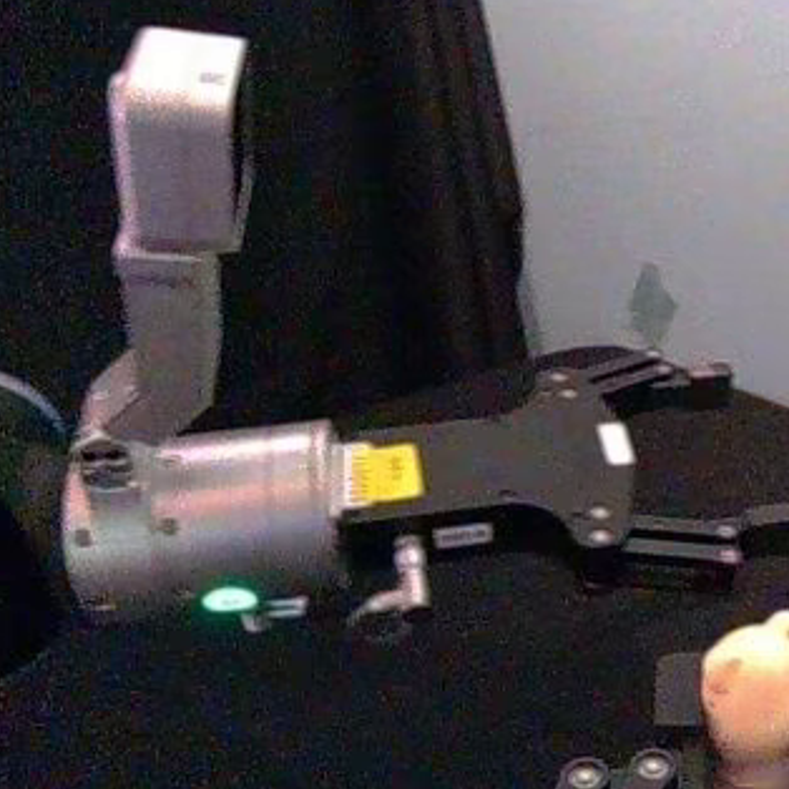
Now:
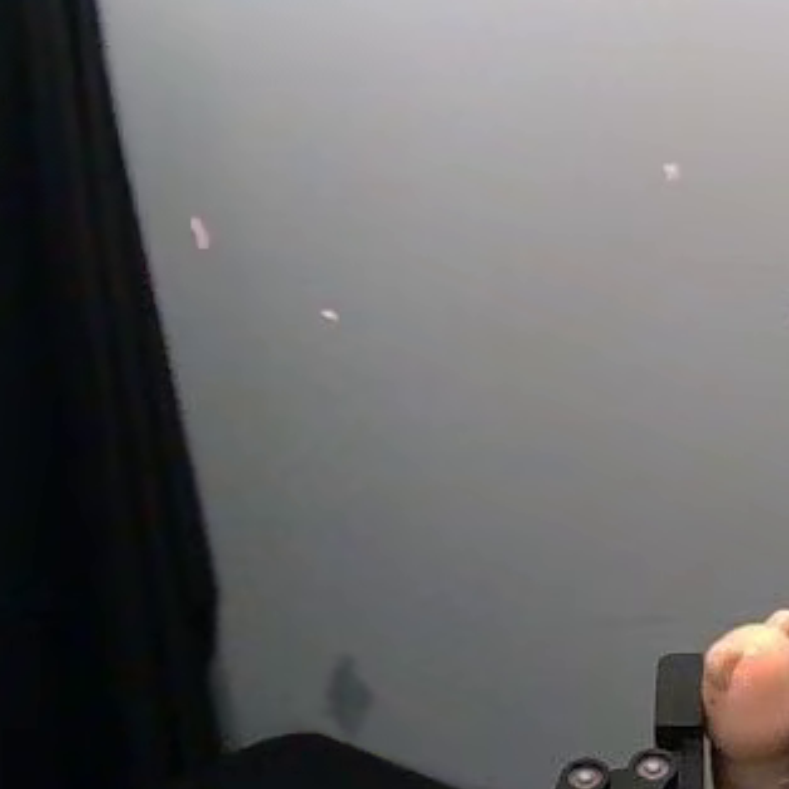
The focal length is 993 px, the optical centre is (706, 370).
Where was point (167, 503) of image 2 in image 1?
[474, 110]
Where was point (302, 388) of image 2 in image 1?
out of view
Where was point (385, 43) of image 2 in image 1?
out of view
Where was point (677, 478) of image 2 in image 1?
out of view
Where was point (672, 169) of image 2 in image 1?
out of view
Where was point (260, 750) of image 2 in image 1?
[567, 353]
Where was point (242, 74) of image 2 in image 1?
out of view
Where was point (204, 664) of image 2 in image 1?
[513, 278]
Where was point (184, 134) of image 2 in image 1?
out of view
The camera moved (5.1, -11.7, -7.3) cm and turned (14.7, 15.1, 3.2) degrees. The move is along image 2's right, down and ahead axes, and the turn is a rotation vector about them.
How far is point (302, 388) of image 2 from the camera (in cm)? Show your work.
Same point in image 1: out of view, so can't triangulate
Depth ≈ 81.5 cm
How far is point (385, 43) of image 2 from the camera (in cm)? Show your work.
Same point in image 1: out of view, so can't triangulate
Depth ≈ 69.5 cm
